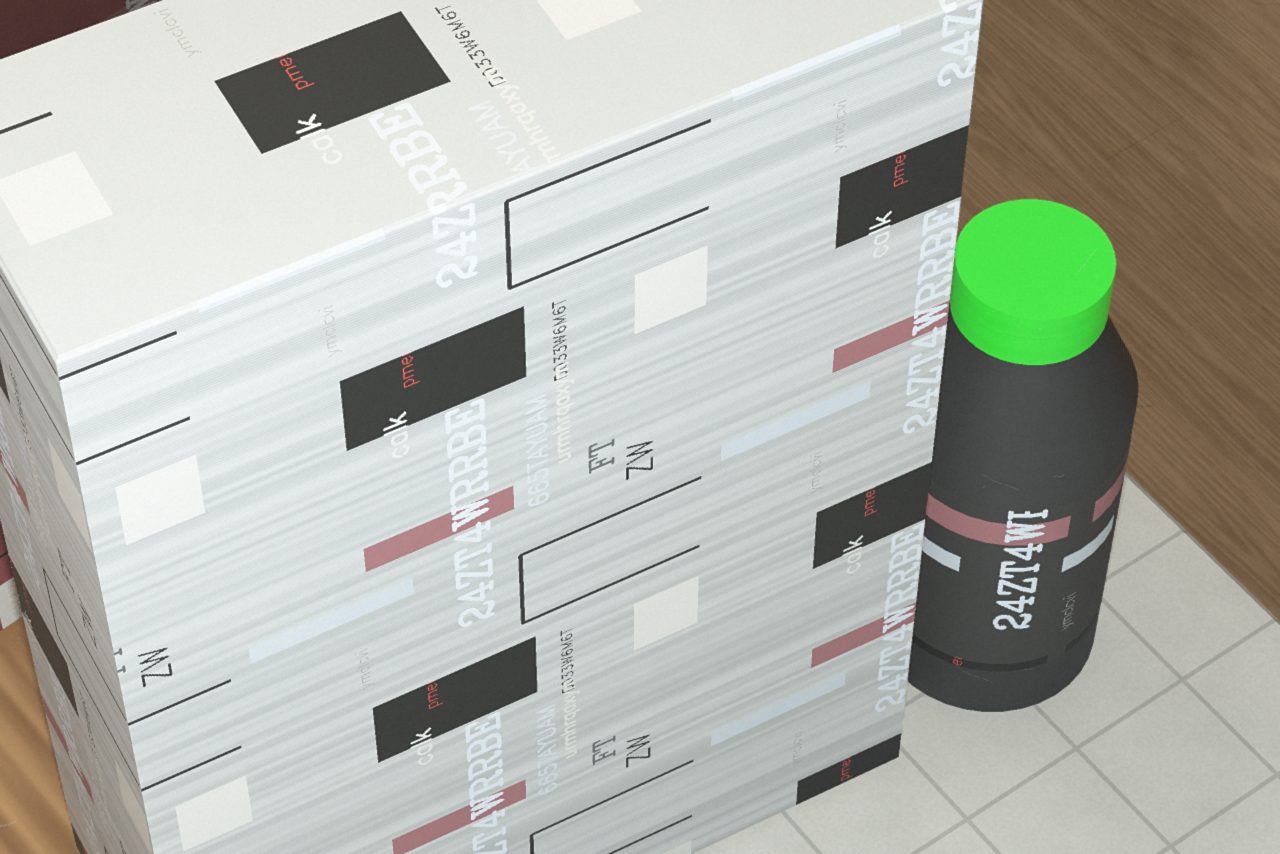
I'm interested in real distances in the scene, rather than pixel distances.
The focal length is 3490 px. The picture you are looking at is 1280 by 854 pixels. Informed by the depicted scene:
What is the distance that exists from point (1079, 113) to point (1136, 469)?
242 millimetres

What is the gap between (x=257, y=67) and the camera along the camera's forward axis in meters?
0.539

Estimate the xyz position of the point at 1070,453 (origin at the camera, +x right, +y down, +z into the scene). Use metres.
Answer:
(0.082, 0.005, 0.664)

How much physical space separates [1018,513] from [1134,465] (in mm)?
1058

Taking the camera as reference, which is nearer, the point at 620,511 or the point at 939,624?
the point at 620,511

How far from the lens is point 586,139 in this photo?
529 mm

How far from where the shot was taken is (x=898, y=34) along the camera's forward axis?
0.546 meters

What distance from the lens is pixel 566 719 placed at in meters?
0.643

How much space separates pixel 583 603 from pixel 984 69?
1304 millimetres

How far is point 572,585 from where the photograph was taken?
24.09 inches

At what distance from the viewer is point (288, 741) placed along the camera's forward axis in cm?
60.2

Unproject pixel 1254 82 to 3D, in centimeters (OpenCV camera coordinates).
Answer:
(33.1, -18.6, 188.2)

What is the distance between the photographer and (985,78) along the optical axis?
1.883 meters

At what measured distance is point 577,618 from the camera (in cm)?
62.0

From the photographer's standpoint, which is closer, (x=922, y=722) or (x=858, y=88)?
(x=858, y=88)

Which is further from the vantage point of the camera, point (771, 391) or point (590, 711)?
point (590, 711)

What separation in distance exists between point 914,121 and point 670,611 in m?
0.115
